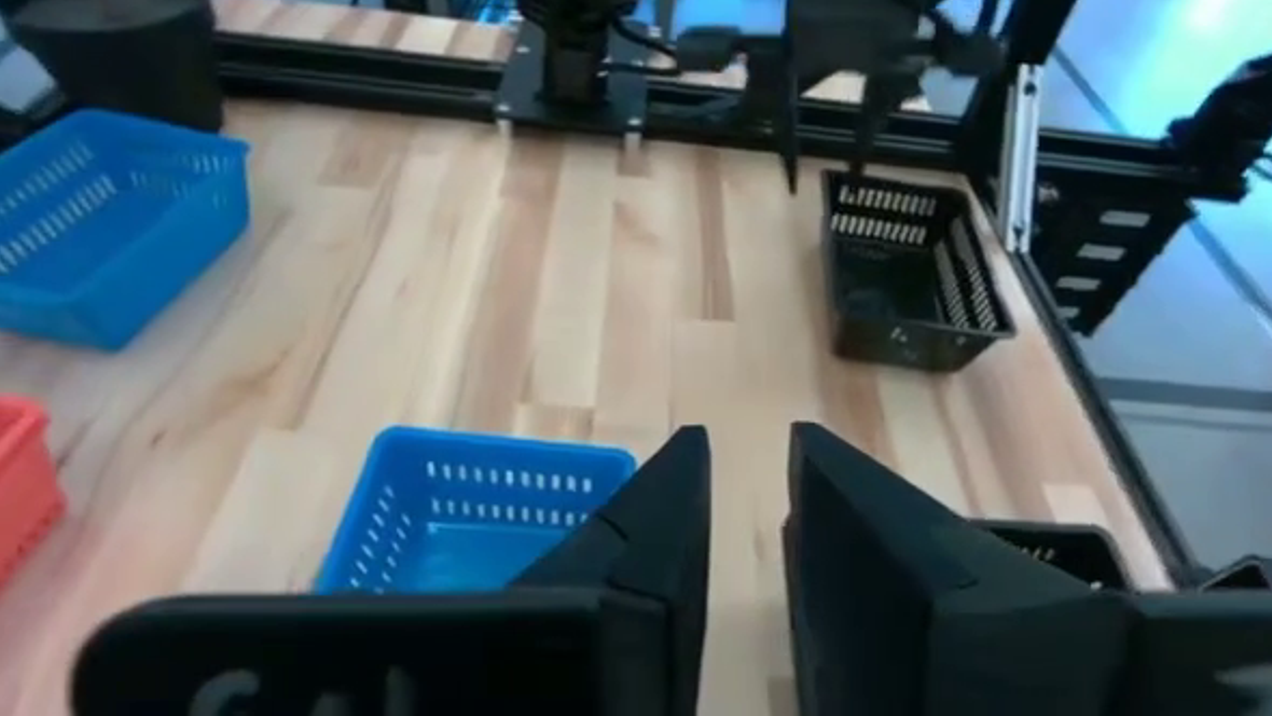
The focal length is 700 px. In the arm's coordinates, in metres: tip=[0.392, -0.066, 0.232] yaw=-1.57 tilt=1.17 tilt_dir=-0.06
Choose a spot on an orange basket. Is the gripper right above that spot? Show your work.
Orange basket: at (22, 479)
Going straight down, the gripper lands: below the image
Error right in the image ≈ -0.261 m
Error up in the image ≈ 0.101 m
Image right, in the arm's axes = (cos(yaw), sin(yaw)) = (cos(-1.57), sin(-1.57)) = (0.001, -1.000)
Image up, in the arm's axes = (-sin(yaw), cos(yaw)) = (1.000, 0.001)
Move = error right × image right + error up × image up = -0.261 × (0.001, -1.000) + 0.101 × (1.000, 0.001) = (0.101, 0.261) m
Target = tip + move = (0.392, -0.066) + (0.101, 0.261) = (0.493, 0.195) m
Distance to move = √(0.101² + 0.261²) = 0.280 m
Lined up (within 0.02 m)? 0.280 ≥ 0.02, so no
